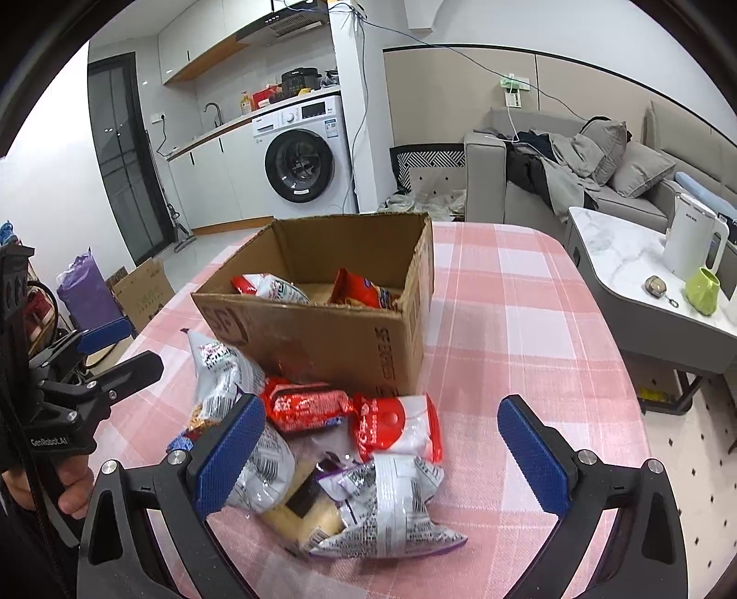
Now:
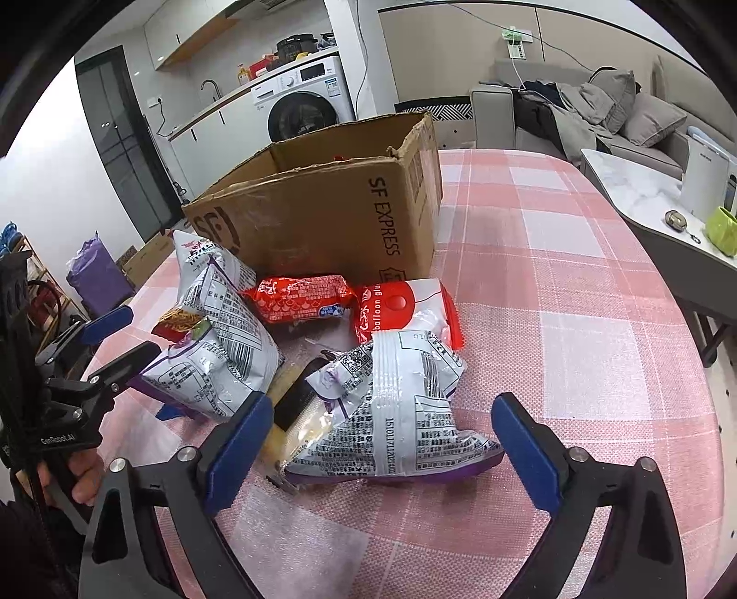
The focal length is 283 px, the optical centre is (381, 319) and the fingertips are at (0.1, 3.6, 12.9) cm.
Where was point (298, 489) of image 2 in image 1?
[313, 559]
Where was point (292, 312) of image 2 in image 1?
[303, 424]
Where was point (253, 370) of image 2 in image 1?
[278, 478]
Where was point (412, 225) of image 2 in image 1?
[407, 359]
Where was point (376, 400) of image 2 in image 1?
[379, 515]
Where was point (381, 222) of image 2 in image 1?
[381, 357]
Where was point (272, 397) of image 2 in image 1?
[289, 492]
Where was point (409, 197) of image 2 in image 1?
[408, 341]
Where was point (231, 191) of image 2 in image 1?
[243, 301]
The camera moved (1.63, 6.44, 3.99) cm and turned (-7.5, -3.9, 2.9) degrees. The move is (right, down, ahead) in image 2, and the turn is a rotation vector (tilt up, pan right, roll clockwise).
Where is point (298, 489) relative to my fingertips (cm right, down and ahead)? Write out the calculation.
In image 1: (313, 559)
Lens distortion: too large to triangulate
Depth ≈ 14.4 cm
Right of the camera ≈ -5.0 cm
Down from the camera ≈ 10.4 cm
Offset = (right, down, depth) − fingertips = (-5.0, 10.4, 14.4) − (0.1, 3.6, 12.9) = (-5.1, 6.8, 1.5) cm
Between the fingers? no
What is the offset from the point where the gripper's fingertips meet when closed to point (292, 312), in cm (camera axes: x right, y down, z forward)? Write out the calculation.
In image 1: (303, 424)
Lens distortion: too large to triangulate
Depth ≈ 18.7 cm
Right of the camera ≈ -6.1 cm
Down from the camera ≈ -0.5 cm
Offset = (right, down, depth) − fingertips = (-6.1, -0.5, 18.7) − (0.1, 3.6, 12.9) = (-6.2, -4.1, 5.8) cm
Between the fingers? no
